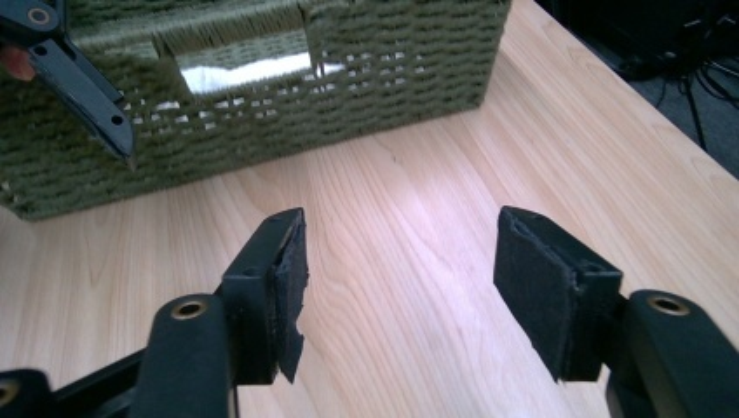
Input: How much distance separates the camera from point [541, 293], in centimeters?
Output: 7.8 cm.
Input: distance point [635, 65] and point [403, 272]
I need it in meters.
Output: 1.526 m.
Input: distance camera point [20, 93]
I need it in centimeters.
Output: 21.5 cm.
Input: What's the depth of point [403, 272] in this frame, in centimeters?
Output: 25.5 cm.
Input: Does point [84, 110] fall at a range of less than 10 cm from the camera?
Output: No.
